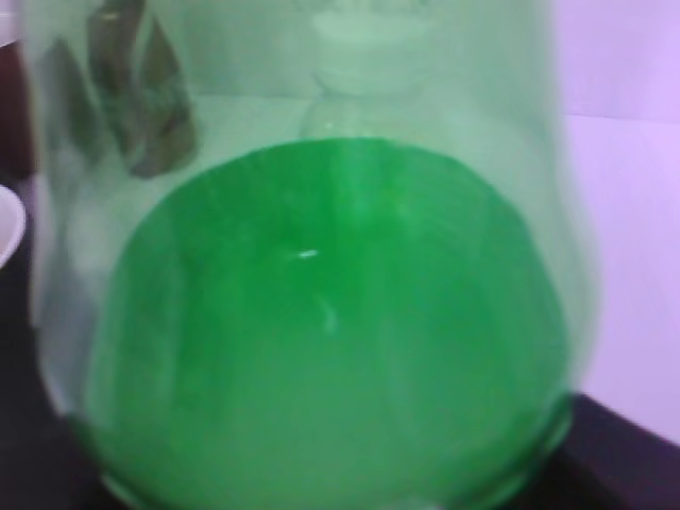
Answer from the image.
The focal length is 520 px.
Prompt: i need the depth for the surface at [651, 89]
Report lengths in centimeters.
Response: 29.9

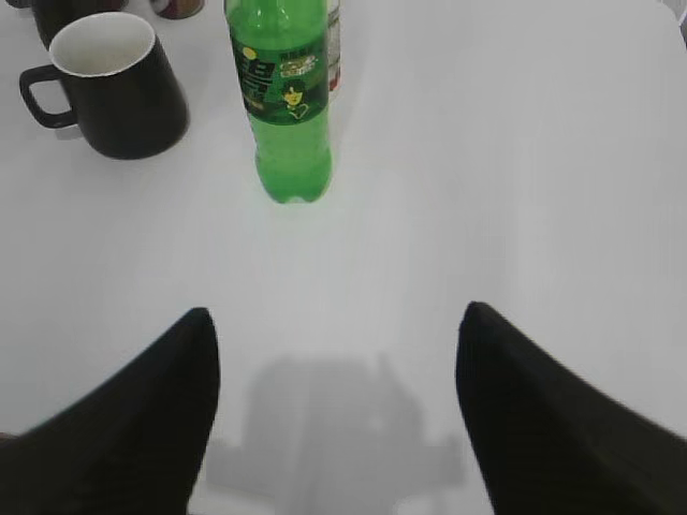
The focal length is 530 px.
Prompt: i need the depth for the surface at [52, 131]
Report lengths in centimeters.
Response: 42.7

